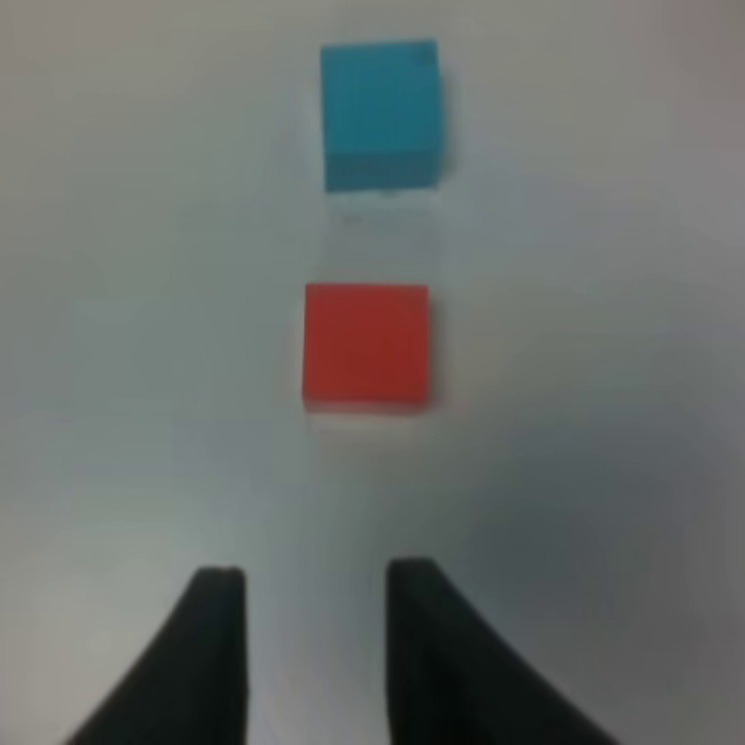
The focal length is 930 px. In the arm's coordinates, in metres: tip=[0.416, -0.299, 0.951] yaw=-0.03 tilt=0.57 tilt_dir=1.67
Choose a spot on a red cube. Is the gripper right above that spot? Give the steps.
Red cube: pixel (367, 343)
Where the gripper would land: (333, 569)
Gap right in the picture ≈ 0.014 m
Gap up in the picture ≈ 0.073 m
Picture right, in the arm's axes = (cos(yaw), sin(yaw)) = (cos(-0.03), sin(-0.03)) = (1.000, -0.030)
Picture up, in the arm's axes = (-sin(yaw), cos(yaw)) = (0.030, 1.000)
Move = gap right × picture right + gap up × picture up = 0.014 × (1.000, -0.030) + 0.073 × (0.030, 1.000) = (0.016, 0.073) m
Target = tip + move = (0.416, -0.299) + (0.016, 0.073) = (0.432, -0.226) m
Distance to move = √(0.016² + 0.073²) = 0.075 m
Lined up (within 0.02 m)? 0.075 ≥ 0.02, so no
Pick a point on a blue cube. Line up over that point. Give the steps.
Blue cube: pixel (379, 112)
Where the gripper would land: (333, 569)
Gap right in the picture ≈ 0.019 m
Gap up in the picture ≈ 0.154 m
Picture right, in the arm's axes = (cos(yaw), sin(yaw)) = (cos(-0.03), sin(-0.03)) = (1.000, -0.030)
Picture up, in the arm's axes = (-sin(yaw), cos(yaw)) = (0.030, 1.000)
Move = gap right × picture right + gap up × picture up = 0.019 × (1.000, -0.030) + 0.154 × (0.030, 1.000) = (0.024, 0.153) m
Target = tip + move = (0.416, -0.299) + (0.024, 0.153) = (0.440, -0.146) m
Distance to move = √(0.024² + 0.153²) = 0.155 m
Lined up before moving (within 0.02 m)? 0.155 ≥ 0.02, so no
